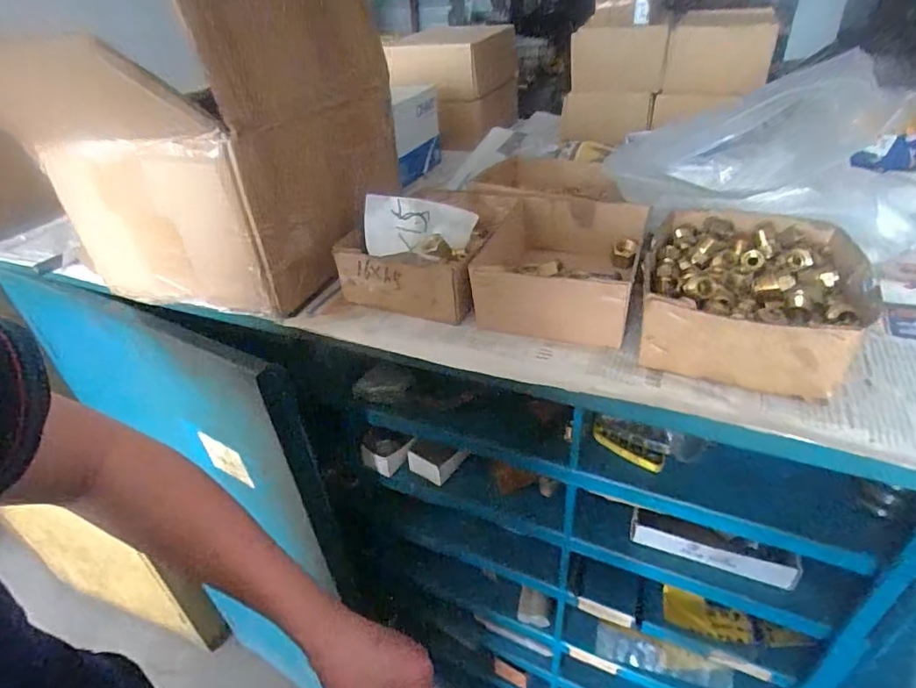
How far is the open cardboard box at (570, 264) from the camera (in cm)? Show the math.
Opposite edges: (469, 272), (636, 272)
True size ≈ 14.4 cm
Size in the image = 636 - 469 = 167 px
Focal length ≈ 520 px
Depth = focal length × true size / size in the image = 520 × 14.4 / 167 = 44.8 cm
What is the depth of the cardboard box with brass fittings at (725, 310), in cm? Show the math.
Opposite edges: (641, 307), (880, 307)
True size ≈ 17.7 cm
Size in the image = 880 - 641 = 239 px
Depth = focal length × true size / size in the image = 520 × 17.7 / 239 = 38.5 cm
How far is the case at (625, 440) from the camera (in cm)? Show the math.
Opposite edges: (591, 430), (667, 455)
True size ≈ 7.1 cm
Size in the image = √((667 - 591)² + (455 - 430)²) = 80 px
Depth = focal length × true size / size in the image = 520 × 7.1 / 80 = 46.1 cm
